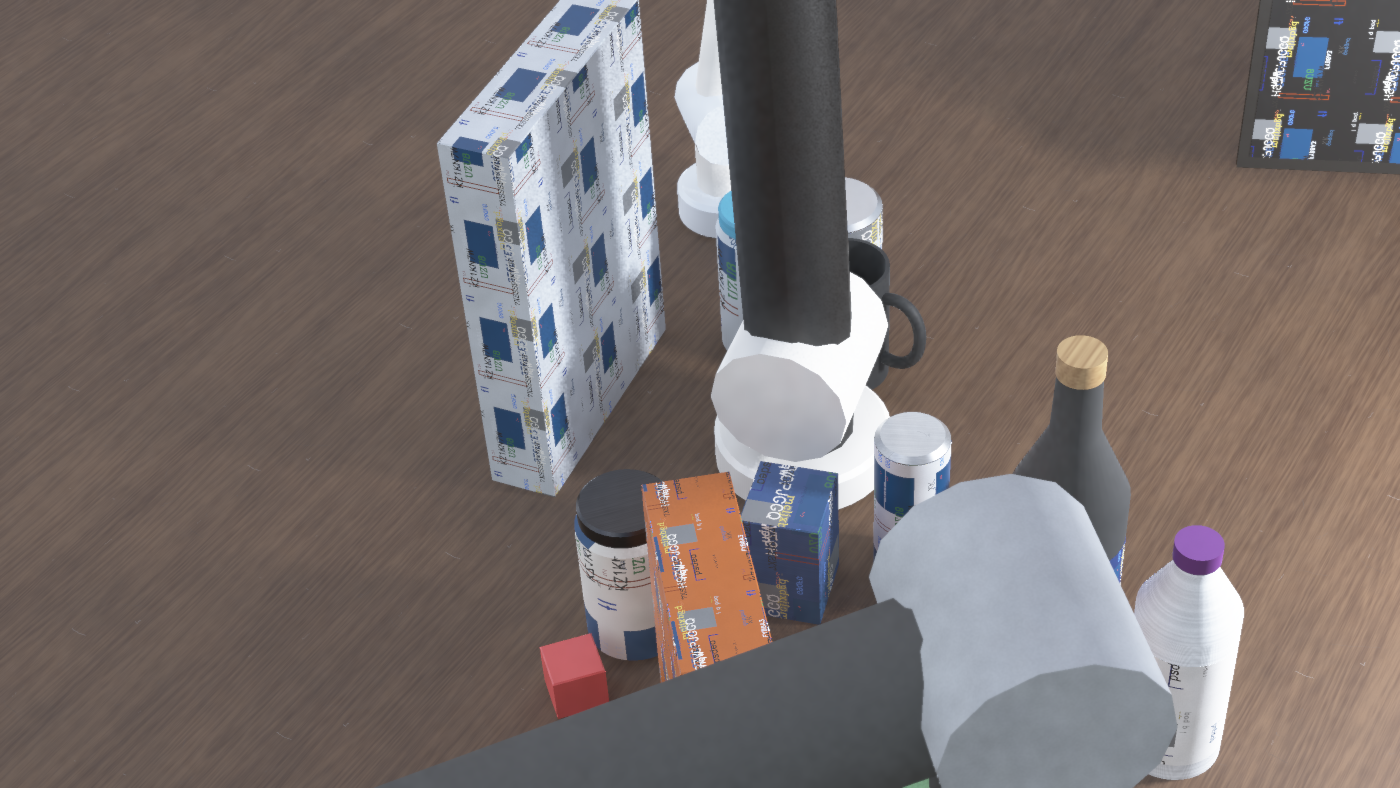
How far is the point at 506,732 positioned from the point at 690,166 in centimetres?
61.8

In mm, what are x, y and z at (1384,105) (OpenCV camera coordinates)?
(538, -227, 1659)

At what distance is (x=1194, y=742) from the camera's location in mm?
1367

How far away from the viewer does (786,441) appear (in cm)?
155.2

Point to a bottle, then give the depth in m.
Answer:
[1193,645], 1.303 m

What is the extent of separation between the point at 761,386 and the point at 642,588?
0.183m

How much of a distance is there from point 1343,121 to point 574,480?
672 mm

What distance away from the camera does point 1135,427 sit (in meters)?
1.642

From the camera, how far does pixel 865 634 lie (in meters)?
0.671

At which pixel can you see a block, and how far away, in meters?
[574, 675], 1.437 meters

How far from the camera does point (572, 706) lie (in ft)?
4.763

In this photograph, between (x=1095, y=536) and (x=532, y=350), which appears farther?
(x=532, y=350)

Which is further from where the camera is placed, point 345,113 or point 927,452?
point 345,113

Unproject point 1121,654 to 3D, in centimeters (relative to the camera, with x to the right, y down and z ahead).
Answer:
(12.7, 7.8, 63.5)

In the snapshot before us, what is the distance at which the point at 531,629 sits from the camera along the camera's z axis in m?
1.519

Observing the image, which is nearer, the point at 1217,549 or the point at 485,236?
the point at 1217,549

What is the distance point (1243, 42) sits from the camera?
2.031m

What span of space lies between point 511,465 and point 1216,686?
56.3 centimetres

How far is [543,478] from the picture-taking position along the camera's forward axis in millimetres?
1608
